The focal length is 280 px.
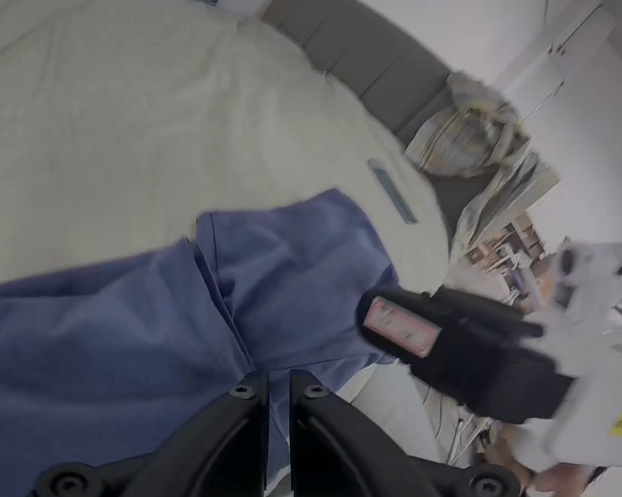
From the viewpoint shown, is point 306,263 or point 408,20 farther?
point 408,20

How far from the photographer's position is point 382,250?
0.253 meters

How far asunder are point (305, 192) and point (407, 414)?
30.2cm

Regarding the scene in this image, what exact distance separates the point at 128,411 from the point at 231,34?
74.8cm

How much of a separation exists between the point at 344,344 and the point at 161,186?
19.2 cm

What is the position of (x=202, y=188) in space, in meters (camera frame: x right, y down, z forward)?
(-0.099, -0.056, 0.244)

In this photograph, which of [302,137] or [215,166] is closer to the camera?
[215,166]

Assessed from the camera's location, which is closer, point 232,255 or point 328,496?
point 328,496

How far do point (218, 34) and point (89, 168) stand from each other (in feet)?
1.748

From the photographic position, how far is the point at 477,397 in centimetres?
10.9

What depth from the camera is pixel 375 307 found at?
15.5 cm

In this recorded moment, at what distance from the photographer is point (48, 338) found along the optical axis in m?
0.097

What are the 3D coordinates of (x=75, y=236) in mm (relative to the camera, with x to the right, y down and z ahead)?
(-154, -8, 143)

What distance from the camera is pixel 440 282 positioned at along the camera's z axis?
543mm

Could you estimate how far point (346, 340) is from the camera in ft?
0.636

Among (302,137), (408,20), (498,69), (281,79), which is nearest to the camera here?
(302,137)

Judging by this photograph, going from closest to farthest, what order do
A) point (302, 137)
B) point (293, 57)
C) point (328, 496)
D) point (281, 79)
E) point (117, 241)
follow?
point (328, 496), point (117, 241), point (302, 137), point (281, 79), point (293, 57)

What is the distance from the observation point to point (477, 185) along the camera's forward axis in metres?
0.607

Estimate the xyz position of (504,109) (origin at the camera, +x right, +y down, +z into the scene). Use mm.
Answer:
(473, -326, 531)

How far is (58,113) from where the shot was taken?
16.5cm

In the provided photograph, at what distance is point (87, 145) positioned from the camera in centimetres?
17.8

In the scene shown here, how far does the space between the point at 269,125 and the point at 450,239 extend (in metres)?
0.497

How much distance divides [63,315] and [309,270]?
16.2cm
